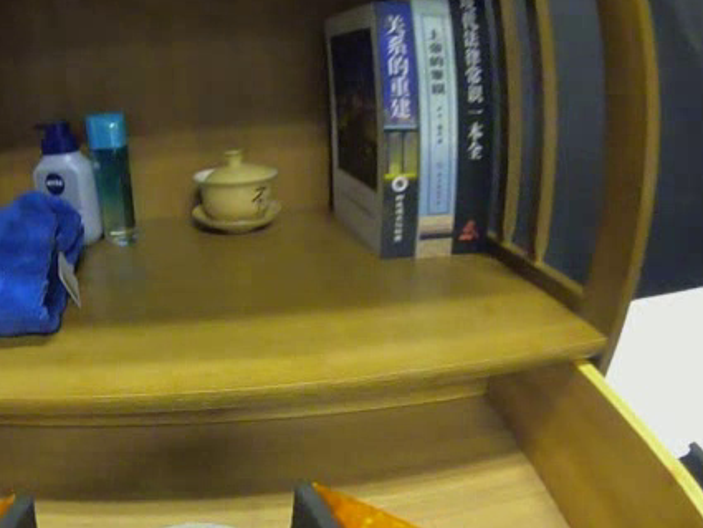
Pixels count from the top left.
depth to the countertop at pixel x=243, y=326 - 35.2 cm
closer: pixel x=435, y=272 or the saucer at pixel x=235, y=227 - pixel x=435, y=272
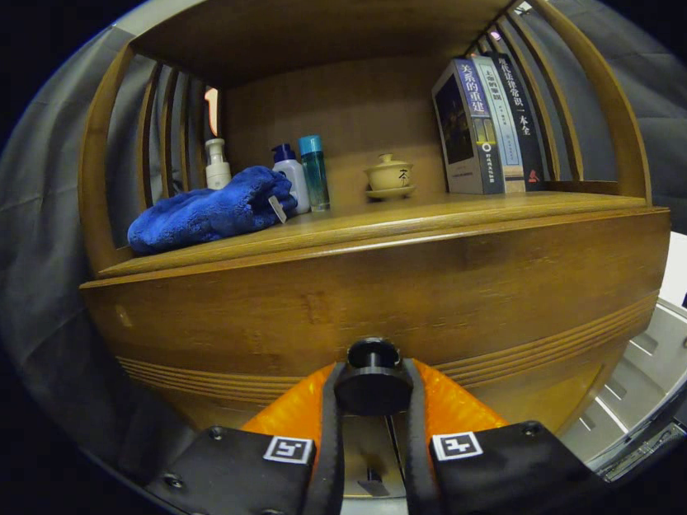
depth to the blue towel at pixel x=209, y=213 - 23.1 cm
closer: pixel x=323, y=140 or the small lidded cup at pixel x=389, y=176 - the small lidded cup at pixel x=389, y=176
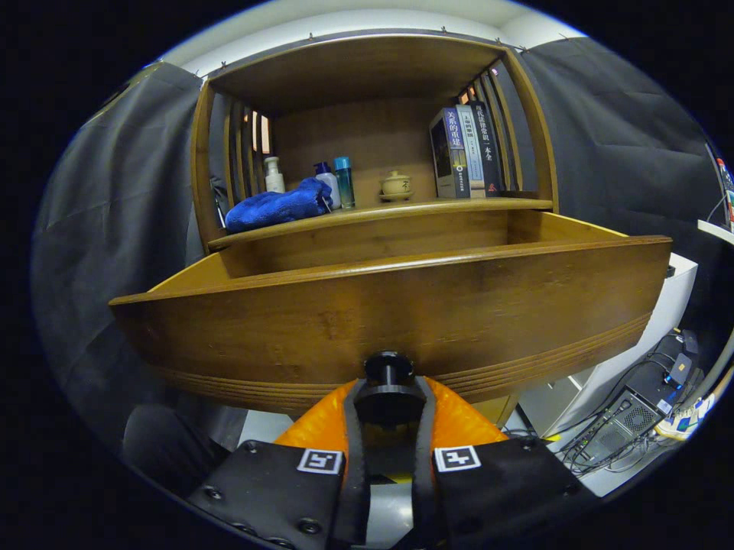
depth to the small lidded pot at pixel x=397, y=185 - 57.0 cm
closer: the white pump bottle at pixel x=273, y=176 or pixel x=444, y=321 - pixel x=444, y=321
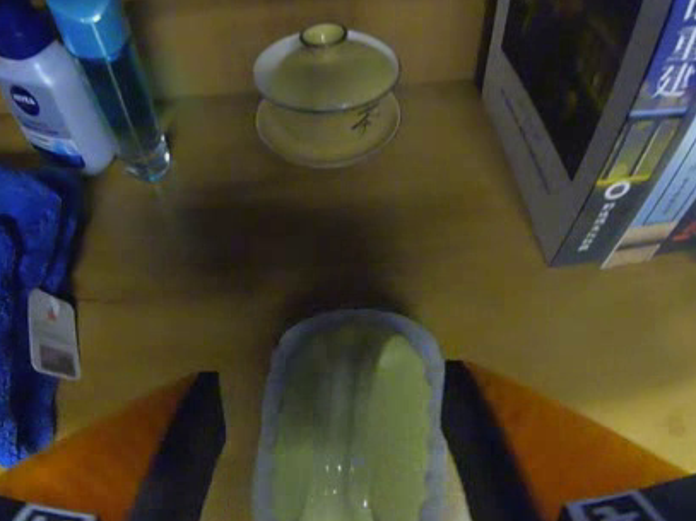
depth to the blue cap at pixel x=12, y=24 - 24.0 cm
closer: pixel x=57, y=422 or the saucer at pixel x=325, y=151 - pixel x=57, y=422
